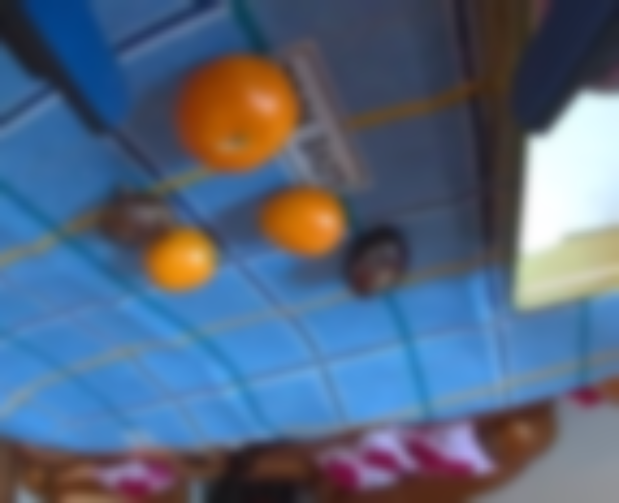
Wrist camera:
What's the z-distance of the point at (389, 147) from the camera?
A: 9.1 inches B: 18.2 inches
A
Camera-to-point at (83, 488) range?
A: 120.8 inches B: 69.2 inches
A
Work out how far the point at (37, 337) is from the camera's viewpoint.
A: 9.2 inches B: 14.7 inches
B
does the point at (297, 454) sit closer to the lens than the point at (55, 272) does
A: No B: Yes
A
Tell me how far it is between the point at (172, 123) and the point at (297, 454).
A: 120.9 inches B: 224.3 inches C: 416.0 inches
A
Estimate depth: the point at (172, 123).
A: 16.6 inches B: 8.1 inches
B
